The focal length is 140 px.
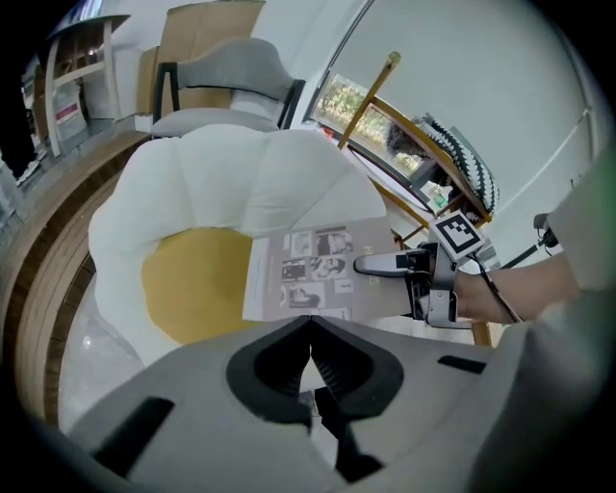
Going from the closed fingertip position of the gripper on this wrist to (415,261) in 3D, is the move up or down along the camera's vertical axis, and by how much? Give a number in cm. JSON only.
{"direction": "up", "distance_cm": 3.2}

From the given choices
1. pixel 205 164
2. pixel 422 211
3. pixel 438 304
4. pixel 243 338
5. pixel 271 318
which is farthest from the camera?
pixel 422 211

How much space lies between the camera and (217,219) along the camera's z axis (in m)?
0.388

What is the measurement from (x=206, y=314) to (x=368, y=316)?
1.057 feet

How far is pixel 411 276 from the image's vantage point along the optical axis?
0.183 meters

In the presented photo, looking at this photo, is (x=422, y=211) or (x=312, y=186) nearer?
(x=312, y=186)

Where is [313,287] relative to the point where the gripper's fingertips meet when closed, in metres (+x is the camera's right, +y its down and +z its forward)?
(0.000, 0.010, 0.109)

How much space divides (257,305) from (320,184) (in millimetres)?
328

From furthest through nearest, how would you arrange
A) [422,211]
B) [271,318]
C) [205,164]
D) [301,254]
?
[422,211]
[205,164]
[301,254]
[271,318]

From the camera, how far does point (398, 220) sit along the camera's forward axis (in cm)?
82.5

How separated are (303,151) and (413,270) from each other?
36.5 centimetres

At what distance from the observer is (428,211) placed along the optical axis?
0.651 metres

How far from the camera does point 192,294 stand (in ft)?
0.877

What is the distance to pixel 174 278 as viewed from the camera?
260mm

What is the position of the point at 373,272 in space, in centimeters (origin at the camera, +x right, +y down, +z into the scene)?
(9.6, 3.8, 20.1)

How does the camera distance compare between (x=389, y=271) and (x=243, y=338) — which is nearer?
(x=243, y=338)

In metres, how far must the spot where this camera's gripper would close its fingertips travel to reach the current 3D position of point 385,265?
0.134

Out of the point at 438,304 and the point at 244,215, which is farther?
the point at 244,215

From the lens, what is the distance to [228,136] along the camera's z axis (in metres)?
0.288

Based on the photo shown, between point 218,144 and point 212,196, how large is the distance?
14.0 cm

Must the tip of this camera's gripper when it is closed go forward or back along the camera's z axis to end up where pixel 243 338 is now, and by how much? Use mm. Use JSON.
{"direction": "back", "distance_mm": 40}

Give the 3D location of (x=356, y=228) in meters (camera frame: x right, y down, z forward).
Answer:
(0.087, -0.032, 0.251)

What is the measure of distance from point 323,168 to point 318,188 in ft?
0.189

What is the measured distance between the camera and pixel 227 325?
0.886 feet

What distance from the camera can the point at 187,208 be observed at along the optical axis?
0.329m

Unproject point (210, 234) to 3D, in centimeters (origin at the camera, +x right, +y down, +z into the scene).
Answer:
(-28.5, -3.4, 37.5)

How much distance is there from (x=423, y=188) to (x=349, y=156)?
0.703 m
